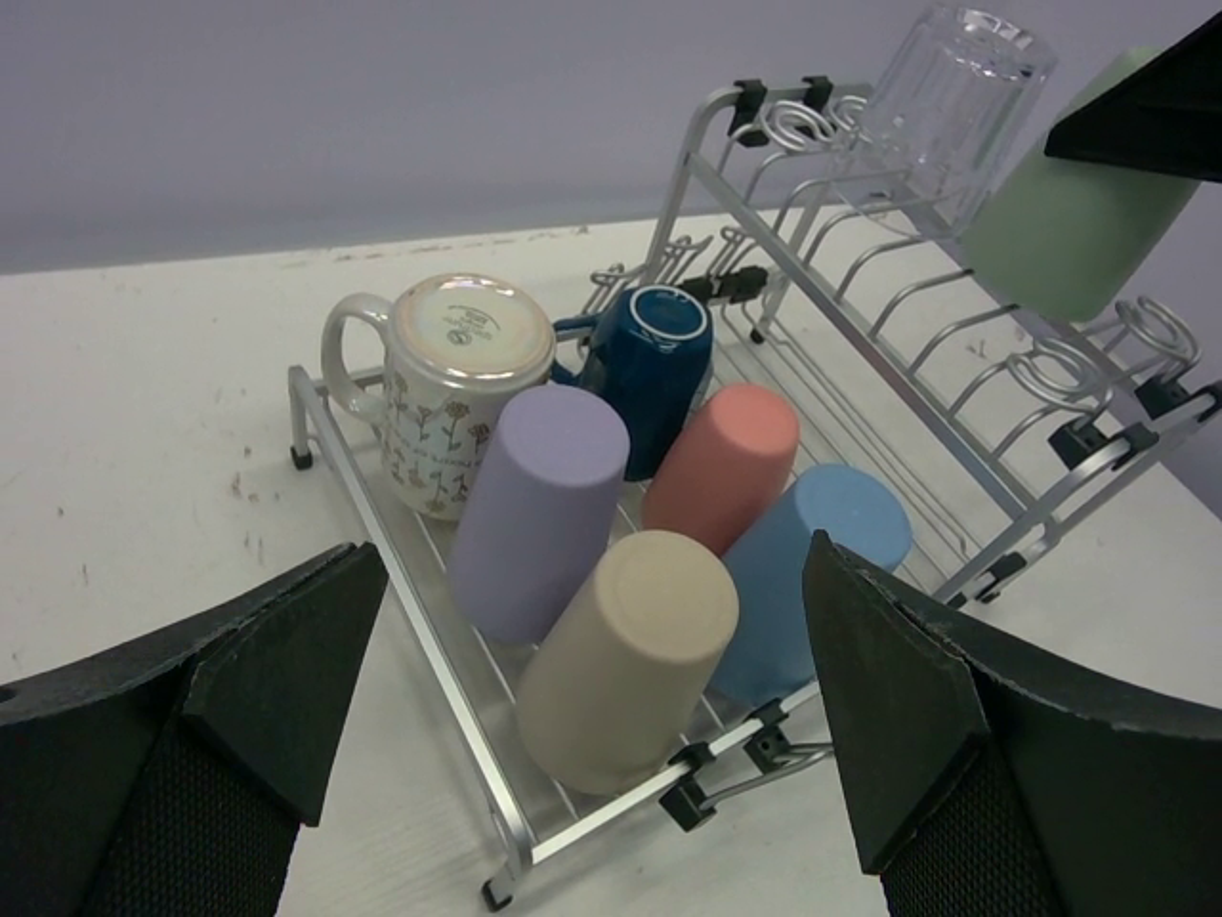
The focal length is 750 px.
left or right: which way does the light blue cup at pixel (842, 501) go to reach the cream mug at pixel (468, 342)?
left
To put the light blue cup at pixel (842, 501) at the cream mug, which way in the frame must it move? Answer with up or down.
up
Moving the light blue cup at pixel (842, 501) horizontally to reach the pale green tumbler: right or left?
right
If the robot picked up the tan cup at pixel (617, 677), would it need to carry it left or right to reach the light blue cup at pixel (842, 501)?
right
Determine whether the light blue cup at pixel (842, 501) is down or up from the tan cup at pixel (617, 677) in the image.
up
For the light blue cup at pixel (842, 501) to reach the pale green tumbler, which vertical direction in the image does it need to move?
up
